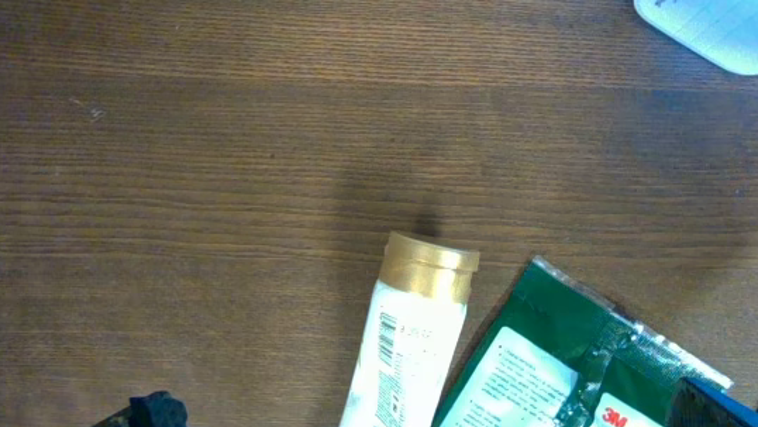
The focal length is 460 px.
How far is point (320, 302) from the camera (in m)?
0.268
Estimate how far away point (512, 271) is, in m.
0.268
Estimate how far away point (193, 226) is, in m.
0.266
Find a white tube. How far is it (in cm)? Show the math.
Location: (419, 300)
Opposite edges: (355, 369), (440, 390)
Size in the image = sqrt((440 - 355)^2 + (390 - 369)^2) = 88 px
Physical size: about 4.4 cm
Distance from the camera = focal length * physical size / size in the image = 460 * 4.4 / 88 = 23.0 cm
